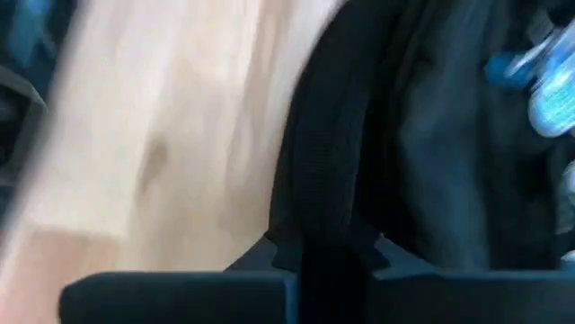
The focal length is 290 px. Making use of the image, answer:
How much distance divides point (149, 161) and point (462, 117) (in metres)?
0.207

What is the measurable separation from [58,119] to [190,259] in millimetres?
104

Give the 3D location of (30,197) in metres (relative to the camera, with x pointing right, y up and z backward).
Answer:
(-0.132, -0.018, -0.148)

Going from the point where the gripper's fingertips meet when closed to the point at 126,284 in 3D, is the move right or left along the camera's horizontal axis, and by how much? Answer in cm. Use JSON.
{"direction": "left", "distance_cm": 3.0}

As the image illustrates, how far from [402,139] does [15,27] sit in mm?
216

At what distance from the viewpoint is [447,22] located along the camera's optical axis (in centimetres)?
17.9

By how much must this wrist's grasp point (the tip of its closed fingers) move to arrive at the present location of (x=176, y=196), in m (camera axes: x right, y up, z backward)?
(-0.073, 0.000, -0.054)

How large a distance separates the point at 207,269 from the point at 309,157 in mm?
100

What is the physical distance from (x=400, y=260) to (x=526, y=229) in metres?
0.204

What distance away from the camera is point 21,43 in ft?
0.479

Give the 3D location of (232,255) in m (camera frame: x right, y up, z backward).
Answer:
(-0.031, -0.052, -0.164)

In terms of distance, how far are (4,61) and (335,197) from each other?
0.160m

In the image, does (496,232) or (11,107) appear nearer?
(11,107)

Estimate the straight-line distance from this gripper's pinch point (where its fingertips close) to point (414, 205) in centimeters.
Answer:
9.7

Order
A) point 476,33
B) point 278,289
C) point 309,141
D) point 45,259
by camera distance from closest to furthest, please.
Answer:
point 278,289, point 309,141, point 45,259, point 476,33

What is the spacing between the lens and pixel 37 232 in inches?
5.77

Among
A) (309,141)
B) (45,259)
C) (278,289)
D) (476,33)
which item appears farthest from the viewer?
(476,33)

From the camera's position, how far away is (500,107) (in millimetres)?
211

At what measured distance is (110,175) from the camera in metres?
0.157

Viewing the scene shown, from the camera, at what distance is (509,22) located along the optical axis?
0.693 feet

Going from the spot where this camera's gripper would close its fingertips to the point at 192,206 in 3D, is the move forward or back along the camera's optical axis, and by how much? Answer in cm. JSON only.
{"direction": "forward", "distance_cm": 5.4}

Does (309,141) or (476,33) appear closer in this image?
(309,141)

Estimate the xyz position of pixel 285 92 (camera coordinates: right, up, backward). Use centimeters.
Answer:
(-0.2, 4.5, -18.5)

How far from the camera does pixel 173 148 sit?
0.166m

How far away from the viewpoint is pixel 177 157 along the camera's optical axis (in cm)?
16.6

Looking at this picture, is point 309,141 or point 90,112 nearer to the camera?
point 309,141

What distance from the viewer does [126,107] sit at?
0.538 ft
